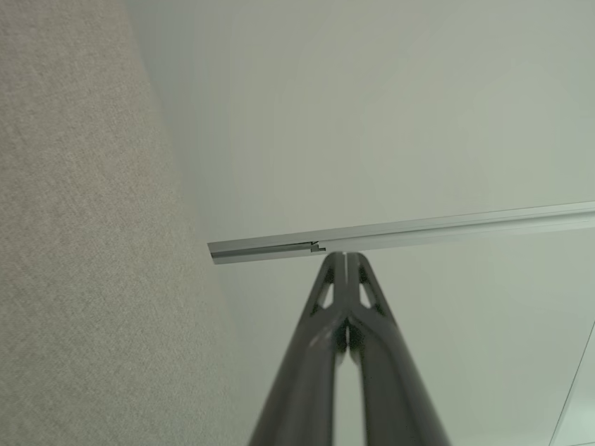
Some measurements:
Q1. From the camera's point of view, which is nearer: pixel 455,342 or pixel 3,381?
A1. Pixel 3,381.

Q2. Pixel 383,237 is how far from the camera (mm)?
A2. Approximately 703 millimetres.

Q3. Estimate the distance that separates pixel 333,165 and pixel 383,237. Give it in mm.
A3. Approximately 185 millimetres.

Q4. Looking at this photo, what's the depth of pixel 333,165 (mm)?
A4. Approximately 650 millimetres.

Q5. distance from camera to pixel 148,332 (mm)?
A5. Approximately 296 millimetres.

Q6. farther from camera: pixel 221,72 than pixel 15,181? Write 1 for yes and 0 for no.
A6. 1

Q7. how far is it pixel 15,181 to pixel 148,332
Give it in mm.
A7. Approximately 151 millimetres.

